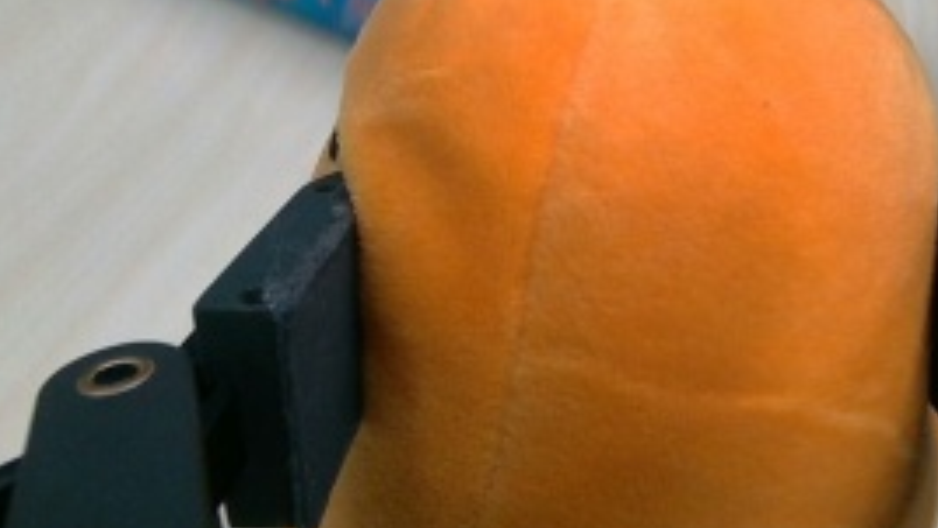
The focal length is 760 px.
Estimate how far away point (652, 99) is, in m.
0.073
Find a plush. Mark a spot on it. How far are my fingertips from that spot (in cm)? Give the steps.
Where the fingertips would meet: pixel (635, 211), depth ≈ 11.4 cm
Plush: pixel (638, 148), depth ≈ 7.2 cm
Ahead = object depth - fingertip depth = 7.2 - 11.4 = -4.2 cm
Right of the fingertips ≈ -0.3 cm
Down from the fingertips ≈ -0.9 cm
Total distance = sqrt(ahead^2 + right^2 + down^2) = sqrt((-4.2)^2 + (-0.3)^2 + (-0.9)^2) = 4.3 cm
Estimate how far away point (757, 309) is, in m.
0.072
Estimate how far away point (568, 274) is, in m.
0.072
